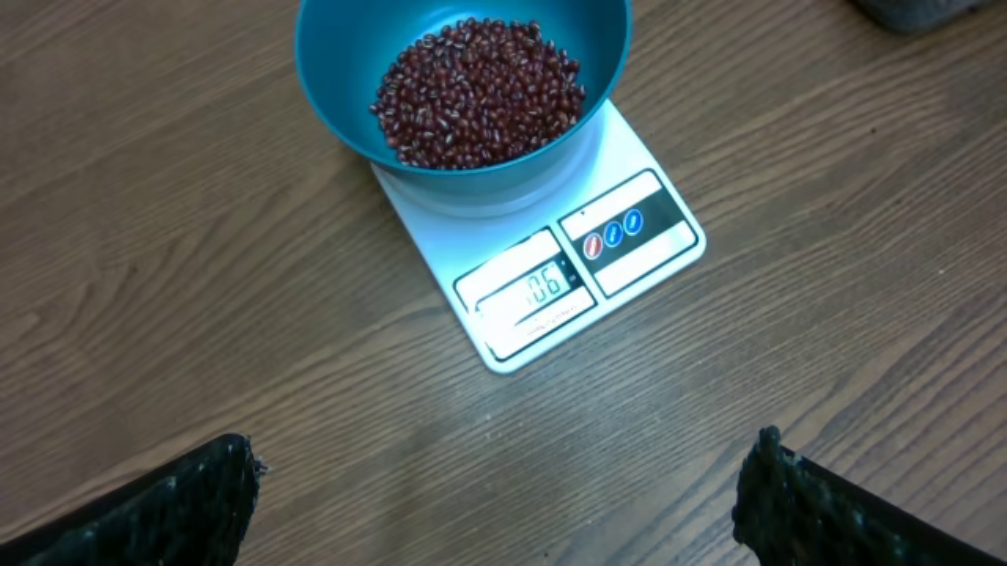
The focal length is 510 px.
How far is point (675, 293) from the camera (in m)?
0.316
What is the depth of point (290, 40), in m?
0.387
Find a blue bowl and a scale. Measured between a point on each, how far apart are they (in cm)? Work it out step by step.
Blue bowl: at (354, 32), depth ≈ 29.3 cm
Scale: at (543, 252), depth ≈ 30.7 cm
Gap across the image ≈ 16.7 cm
Depth gap = 30.7 − 29.3 = 1.4 cm
Distance = √(gap across the image² + depth gap²) = √(16.7² + 1.4²) = 16.8 cm
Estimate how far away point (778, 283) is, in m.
0.313
